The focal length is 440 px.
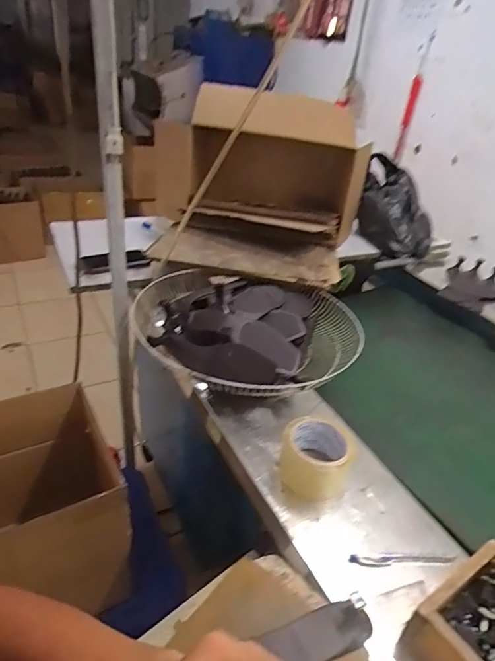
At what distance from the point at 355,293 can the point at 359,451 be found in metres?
0.709

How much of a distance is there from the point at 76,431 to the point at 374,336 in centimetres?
71.4

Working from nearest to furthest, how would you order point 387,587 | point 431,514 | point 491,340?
point 387,587 < point 431,514 < point 491,340

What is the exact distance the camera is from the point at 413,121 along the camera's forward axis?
220.0 cm

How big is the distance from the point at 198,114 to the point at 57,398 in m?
0.832

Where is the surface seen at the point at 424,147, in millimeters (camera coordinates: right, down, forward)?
(867, -893, 2163)

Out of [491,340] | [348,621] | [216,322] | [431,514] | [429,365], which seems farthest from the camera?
[491,340]

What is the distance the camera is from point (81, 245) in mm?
1369

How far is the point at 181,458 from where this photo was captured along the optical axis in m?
1.457

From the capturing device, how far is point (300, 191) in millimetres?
1297

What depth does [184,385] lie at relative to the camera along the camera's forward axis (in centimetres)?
107.9

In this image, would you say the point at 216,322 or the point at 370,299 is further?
the point at 370,299

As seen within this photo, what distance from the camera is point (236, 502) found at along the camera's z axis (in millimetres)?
1443

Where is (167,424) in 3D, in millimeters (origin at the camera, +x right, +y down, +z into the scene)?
(-264, 309, 1454)

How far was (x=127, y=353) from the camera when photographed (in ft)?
3.566

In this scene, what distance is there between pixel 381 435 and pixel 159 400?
860 millimetres

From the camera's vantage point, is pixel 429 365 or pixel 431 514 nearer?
pixel 431 514

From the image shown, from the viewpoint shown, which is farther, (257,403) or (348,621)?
(257,403)

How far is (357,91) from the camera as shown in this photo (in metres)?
2.422

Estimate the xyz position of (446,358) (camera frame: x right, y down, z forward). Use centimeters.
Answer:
(44.6, 6.3, 99.0)

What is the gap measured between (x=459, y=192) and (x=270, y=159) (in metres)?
1.261

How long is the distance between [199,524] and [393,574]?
103.1 centimetres

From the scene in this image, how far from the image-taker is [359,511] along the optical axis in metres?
0.598
